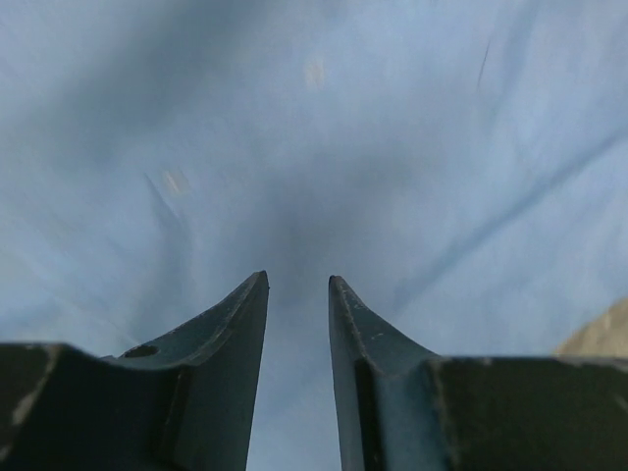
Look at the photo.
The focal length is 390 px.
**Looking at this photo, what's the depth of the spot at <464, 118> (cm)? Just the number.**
22.3

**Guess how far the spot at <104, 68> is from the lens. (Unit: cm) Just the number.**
19.2

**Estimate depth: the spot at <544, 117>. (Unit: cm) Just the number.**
23.0

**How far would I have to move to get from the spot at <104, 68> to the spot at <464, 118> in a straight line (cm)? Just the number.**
19.7

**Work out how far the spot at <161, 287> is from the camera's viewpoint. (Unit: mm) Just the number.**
206

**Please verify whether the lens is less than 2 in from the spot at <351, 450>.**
no

